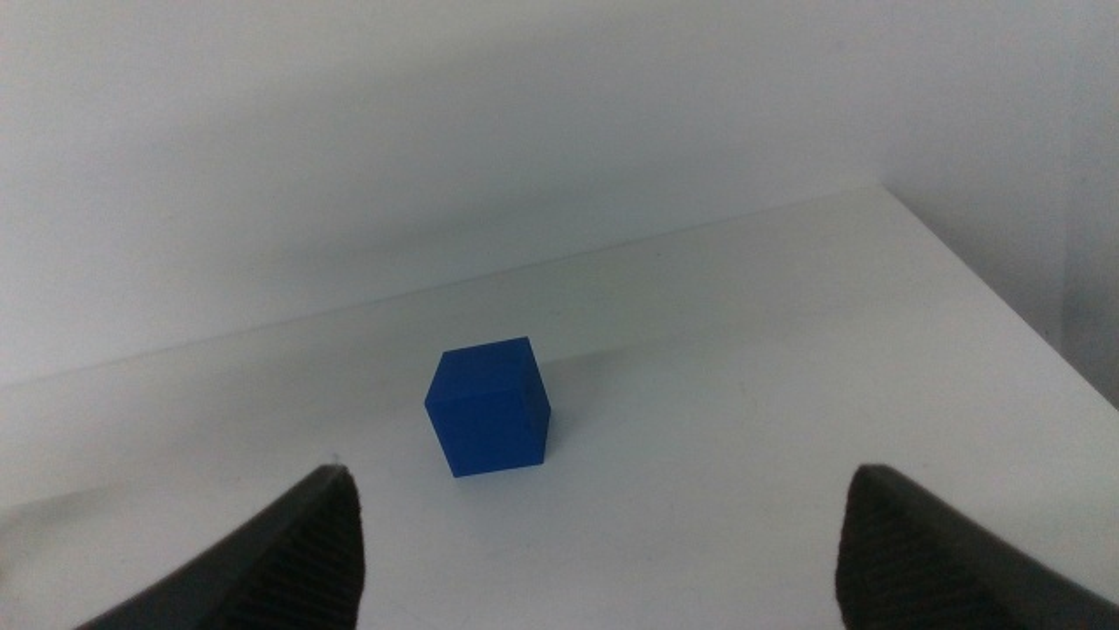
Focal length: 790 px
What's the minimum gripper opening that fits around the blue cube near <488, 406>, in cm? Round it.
~6 cm
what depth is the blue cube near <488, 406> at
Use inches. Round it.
~16 in
